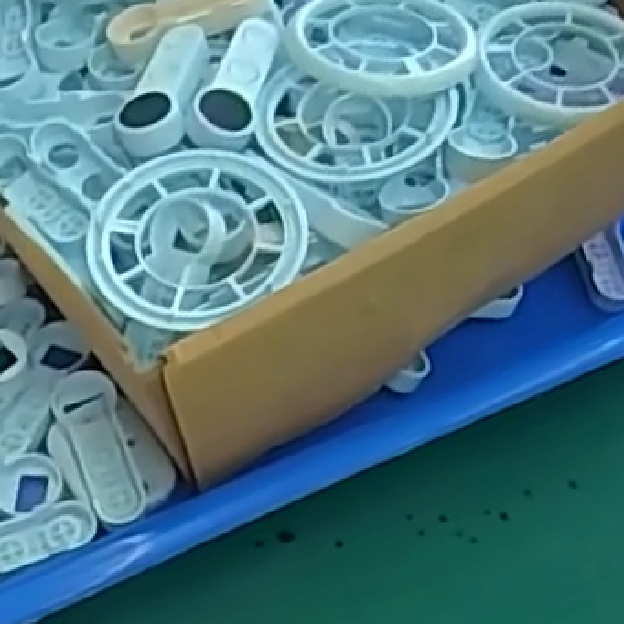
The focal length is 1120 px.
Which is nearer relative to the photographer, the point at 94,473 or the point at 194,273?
the point at 194,273

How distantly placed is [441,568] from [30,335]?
0.468 feet

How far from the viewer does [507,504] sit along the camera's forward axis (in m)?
0.333

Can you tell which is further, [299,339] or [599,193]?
[599,193]

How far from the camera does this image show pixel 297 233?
0.954 ft

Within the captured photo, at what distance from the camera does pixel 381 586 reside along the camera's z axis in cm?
32.1

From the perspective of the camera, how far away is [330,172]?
0.304 meters

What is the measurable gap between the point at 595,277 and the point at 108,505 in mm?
173

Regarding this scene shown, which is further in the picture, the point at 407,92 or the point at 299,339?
the point at 407,92

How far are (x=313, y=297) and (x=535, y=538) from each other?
10.9 centimetres

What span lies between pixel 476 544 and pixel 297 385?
7.4cm

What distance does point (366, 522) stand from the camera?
0.328m

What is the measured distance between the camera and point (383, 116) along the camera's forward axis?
0.315 metres

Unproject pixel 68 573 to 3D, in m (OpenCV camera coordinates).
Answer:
(-0.062, 0.066, 0.287)

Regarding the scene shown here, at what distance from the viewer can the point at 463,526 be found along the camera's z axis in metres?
0.328

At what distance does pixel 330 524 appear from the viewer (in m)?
0.326

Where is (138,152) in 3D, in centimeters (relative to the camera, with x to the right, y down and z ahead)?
(-4.9, -4.5, 31.0)

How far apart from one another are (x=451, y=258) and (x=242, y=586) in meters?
0.110

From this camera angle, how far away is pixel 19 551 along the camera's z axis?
0.311m

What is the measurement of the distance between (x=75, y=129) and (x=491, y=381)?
139mm

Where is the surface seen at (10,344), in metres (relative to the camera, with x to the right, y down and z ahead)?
(-0.091, 0.010, 0.333)
